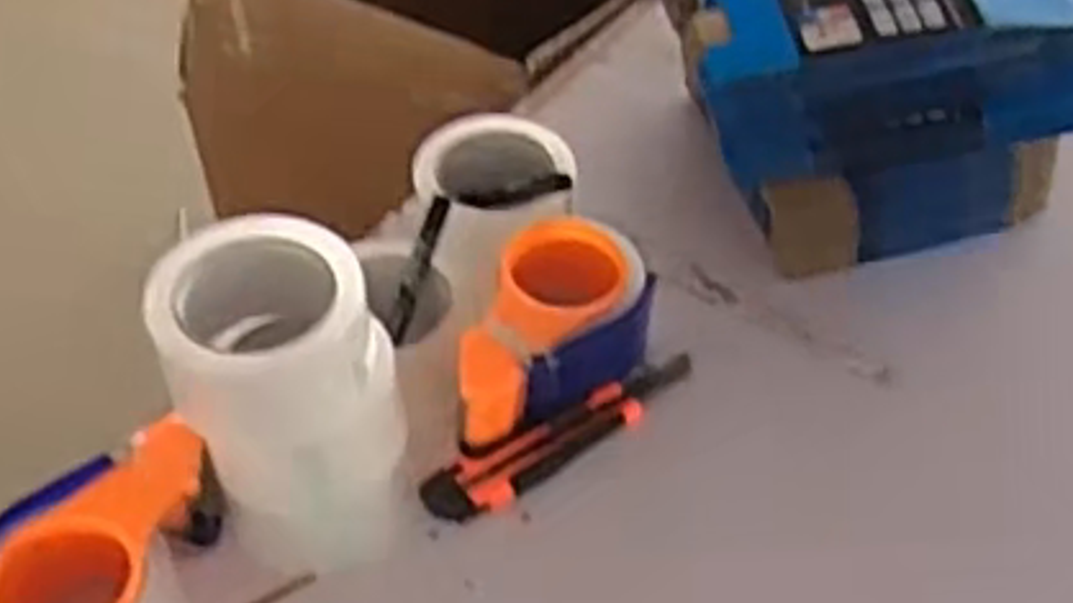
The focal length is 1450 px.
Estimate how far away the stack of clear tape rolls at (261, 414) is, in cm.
78.6
